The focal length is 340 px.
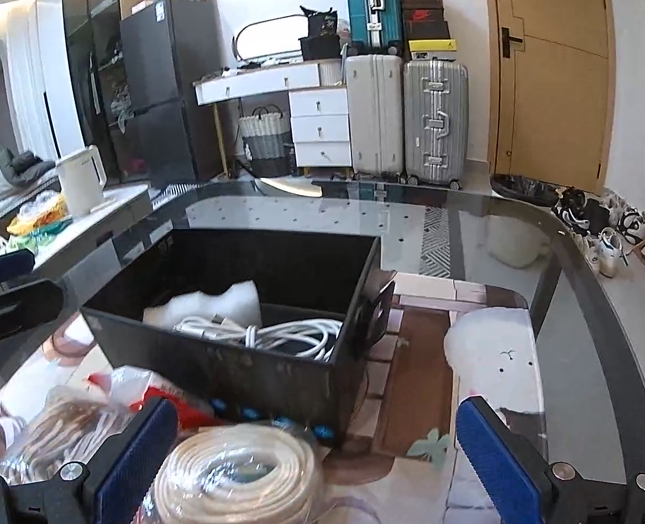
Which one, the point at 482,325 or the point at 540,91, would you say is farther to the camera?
the point at 540,91

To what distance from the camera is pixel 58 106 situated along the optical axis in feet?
7.233

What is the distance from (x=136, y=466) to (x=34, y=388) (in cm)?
25.9

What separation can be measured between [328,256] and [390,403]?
0.110 m

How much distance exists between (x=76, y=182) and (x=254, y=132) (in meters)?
1.324

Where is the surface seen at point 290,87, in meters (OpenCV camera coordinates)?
(-0.179, -1.021, 1.777)

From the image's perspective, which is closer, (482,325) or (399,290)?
(482,325)

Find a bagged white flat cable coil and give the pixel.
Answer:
[241, 487]

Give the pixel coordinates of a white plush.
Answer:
(495, 343)

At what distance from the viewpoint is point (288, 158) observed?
6.862ft

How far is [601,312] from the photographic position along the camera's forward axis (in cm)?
25.8

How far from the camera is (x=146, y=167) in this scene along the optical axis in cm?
234.0

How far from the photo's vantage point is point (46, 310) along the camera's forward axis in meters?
0.110

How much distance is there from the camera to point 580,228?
124.4 centimetres

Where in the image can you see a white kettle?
(80, 188)

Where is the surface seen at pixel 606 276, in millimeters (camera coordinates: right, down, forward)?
(1141, 12, 1013)

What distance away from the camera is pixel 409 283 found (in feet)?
1.001

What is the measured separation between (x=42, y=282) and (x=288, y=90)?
1997 mm

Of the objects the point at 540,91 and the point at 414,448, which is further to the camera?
the point at 540,91

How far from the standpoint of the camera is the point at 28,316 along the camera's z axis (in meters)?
0.101
